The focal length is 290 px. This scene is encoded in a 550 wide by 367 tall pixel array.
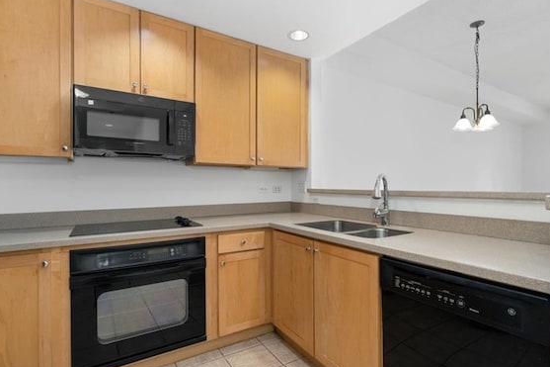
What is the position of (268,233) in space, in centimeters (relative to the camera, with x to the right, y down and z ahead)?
(-5, 38, 219)

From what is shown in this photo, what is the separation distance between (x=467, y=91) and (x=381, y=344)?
4191 mm

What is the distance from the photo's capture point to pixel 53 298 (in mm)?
1526

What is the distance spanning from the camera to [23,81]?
1676mm

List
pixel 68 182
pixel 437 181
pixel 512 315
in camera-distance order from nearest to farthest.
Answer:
pixel 512 315 → pixel 68 182 → pixel 437 181

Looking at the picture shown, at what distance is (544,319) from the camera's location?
2.72 feet

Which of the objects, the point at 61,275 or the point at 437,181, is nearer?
the point at 61,275

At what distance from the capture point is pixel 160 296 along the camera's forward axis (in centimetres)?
180

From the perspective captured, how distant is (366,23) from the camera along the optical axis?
213cm

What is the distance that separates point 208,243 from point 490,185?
6.13 meters

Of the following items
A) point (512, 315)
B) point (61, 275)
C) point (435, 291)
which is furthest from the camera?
point (61, 275)

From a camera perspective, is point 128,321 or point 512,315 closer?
point 512,315

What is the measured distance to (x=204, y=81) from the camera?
2.25m

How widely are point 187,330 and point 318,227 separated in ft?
3.71

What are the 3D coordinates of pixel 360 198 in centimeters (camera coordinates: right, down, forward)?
(68, 12, 227)

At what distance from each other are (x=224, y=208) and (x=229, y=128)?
2.39 ft

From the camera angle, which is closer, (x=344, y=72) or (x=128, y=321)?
(x=128, y=321)

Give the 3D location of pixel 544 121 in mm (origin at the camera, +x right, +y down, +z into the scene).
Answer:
(5797, -1335, 6096)

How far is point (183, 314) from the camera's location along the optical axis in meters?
1.89

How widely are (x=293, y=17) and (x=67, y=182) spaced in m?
1.96

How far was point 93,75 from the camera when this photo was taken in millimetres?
1851

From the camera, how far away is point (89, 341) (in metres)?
1.59

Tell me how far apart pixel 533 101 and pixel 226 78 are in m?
6.28
